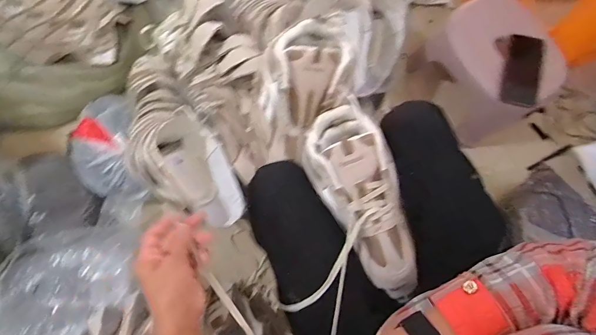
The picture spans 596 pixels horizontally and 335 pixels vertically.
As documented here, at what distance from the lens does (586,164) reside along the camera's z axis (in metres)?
0.859

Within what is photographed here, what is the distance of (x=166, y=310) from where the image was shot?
0.357 metres

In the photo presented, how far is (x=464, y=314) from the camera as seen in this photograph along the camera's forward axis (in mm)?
322

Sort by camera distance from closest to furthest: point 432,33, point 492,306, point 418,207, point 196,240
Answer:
point 492,306
point 196,240
point 418,207
point 432,33

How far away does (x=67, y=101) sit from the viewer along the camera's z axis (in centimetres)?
95.5

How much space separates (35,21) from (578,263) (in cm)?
112.6

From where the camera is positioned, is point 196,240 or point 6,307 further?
point 6,307

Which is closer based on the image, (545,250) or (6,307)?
(545,250)

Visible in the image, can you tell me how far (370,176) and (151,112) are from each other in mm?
534

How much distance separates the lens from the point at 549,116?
0.956 meters

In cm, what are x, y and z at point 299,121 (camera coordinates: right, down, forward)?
(0.2, -7.1, 54.3)

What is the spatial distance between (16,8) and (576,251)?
116.3 centimetres

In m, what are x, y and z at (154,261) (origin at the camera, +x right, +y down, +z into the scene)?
(-0.156, 0.102, 0.383)

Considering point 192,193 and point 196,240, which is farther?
point 192,193

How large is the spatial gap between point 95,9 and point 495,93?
96.1 cm

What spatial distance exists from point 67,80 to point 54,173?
0.251 m

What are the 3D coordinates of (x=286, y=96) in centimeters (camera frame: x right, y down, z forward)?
(-1.7, -10.5, 51.6)

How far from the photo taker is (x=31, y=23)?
851 millimetres

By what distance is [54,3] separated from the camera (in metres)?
0.844

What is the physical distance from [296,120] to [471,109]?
2.335ft

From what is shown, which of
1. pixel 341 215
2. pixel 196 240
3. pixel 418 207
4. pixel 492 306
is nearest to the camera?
pixel 492 306

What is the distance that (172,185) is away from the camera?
0.647 m

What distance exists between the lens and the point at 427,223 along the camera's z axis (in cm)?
53.4
